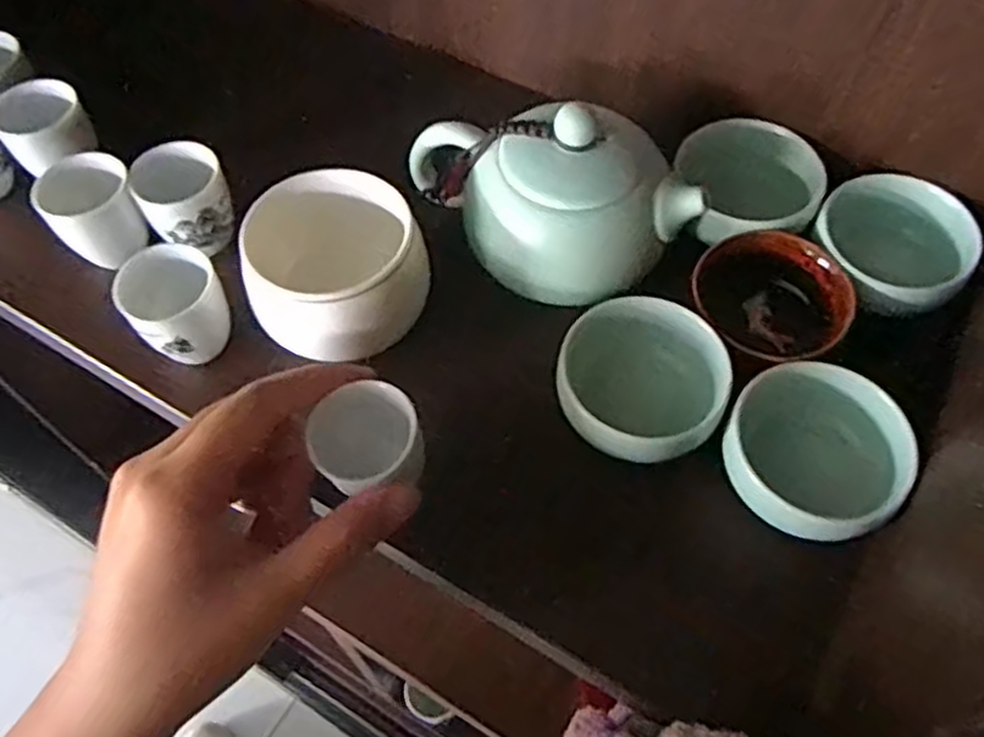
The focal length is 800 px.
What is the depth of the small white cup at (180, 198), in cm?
33.5
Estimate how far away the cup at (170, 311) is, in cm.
30.8
